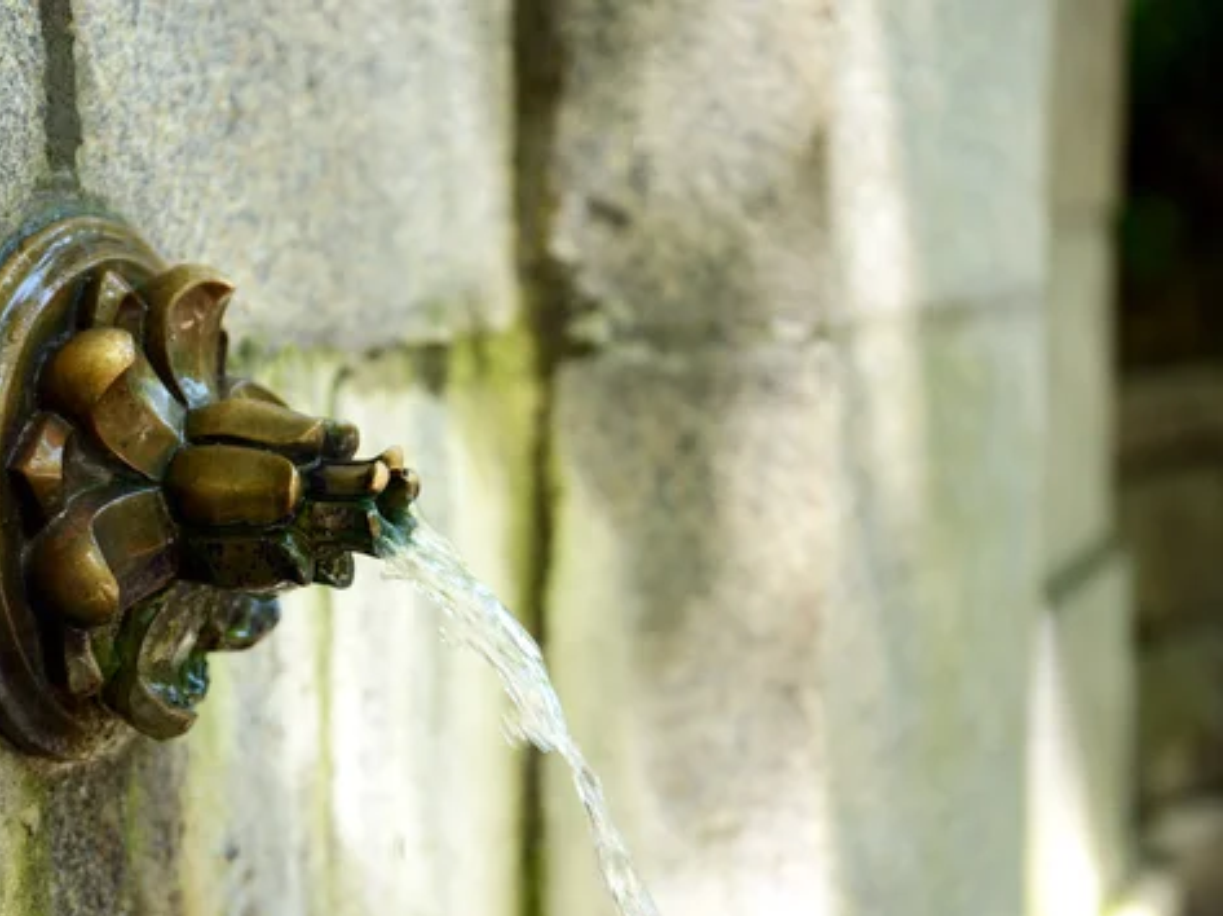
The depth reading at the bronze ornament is 76 cm.
